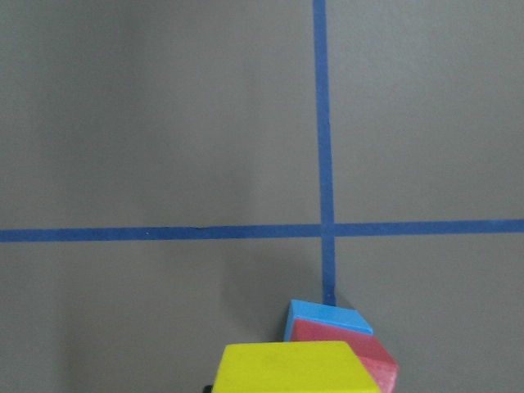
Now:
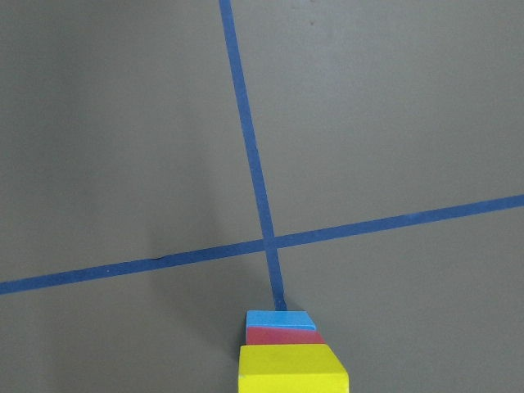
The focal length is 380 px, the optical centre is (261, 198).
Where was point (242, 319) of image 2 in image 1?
[284, 308]
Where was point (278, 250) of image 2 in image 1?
[336, 238]
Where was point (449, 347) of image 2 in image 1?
[516, 379]
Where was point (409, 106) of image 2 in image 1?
[510, 97]
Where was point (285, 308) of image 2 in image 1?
[334, 303]
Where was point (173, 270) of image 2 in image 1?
[218, 243]
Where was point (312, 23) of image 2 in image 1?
out of view
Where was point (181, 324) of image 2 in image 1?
[218, 303]
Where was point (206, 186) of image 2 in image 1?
[266, 156]
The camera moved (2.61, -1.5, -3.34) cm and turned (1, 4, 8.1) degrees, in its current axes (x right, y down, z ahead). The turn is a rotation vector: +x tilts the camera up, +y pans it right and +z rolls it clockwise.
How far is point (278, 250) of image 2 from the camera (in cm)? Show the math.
Match in image 1: (336, 238)
Lens distortion: small
Without the rotation = (336, 238) rotated by (-1, -4, -8.1) degrees = (314, 235)
Shift in x = 314 - 278 = 36 px
Pixels from centre = 314 - 261 = 53 px
Depth = (focal length * move right - pixels from centre * move ahead) / shift = (380 * 2.61 - 53 * (-3.34)) / 36 = (991.8 - (-177.02)) / 36 = 1168.82 / 36 = 32.5 cm
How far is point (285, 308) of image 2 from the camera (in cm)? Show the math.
Match in image 1: (334, 303)
Lens distortion: small
Without the rotation = (334, 303) rotated by (-1, -4, -8.1) degrees = (322, 299)
Shift in x = 322 - 285 = 37 px
Pixels from centre = 322 - 261 = 61 px
Depth = (focal length * move right - pixels from centre * move ahead) / shift = (380 * 2.61 - 61 * (-3.34)) / 37 = (991.8 - (-203.74)) / 37 = 1195.54 / 37 = 32.3 cm
